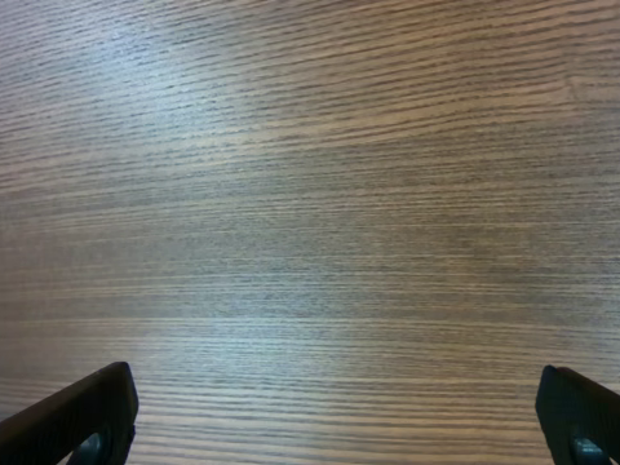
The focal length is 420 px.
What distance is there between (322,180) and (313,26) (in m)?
0.06

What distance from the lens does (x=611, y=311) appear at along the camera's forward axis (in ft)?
0.54

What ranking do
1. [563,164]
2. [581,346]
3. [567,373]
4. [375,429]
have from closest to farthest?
1. [567,373]
2. [563,164]
3. [581,346]
4. [375,429]

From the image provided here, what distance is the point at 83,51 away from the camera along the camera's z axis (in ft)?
0.66

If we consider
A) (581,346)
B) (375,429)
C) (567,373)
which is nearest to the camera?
(567,373)

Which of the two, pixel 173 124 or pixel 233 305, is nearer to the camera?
pixel 173 124

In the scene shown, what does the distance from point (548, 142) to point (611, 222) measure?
4.1 cm

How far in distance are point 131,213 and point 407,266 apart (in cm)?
14.2

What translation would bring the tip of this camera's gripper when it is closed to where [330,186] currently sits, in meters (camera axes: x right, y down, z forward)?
(0.001, -0.055, 0.090)

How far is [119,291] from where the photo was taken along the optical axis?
0.796ft

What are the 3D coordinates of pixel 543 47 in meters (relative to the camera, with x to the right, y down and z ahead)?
(0.084, -0.067, 0.143)

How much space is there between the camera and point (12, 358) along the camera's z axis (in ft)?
0.95

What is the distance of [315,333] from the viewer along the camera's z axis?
213mm

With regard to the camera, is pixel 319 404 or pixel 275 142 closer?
pixel 275 142

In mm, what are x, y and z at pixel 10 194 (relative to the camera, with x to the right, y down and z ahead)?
(-163, -21, 242)

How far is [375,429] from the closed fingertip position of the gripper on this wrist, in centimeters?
14.8

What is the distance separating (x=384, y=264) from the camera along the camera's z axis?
189 mm

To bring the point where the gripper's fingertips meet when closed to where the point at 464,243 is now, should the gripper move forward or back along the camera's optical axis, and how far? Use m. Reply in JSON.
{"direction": "forward", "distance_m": 0.080}

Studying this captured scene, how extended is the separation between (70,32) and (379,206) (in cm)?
16.1

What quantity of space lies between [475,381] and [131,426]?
0.515 ft

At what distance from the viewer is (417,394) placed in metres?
0.21

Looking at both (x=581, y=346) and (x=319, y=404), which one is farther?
(x=319, y=404)

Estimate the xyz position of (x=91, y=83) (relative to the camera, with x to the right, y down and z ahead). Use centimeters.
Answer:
(-10.2, -7.0, 20.4)

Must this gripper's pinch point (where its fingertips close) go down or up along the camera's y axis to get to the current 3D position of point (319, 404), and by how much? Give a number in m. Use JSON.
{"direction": "down", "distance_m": 0.059}

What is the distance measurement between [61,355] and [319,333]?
0.572ft

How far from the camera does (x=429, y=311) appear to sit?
0.623ft

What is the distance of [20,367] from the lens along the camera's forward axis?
0.29 metres
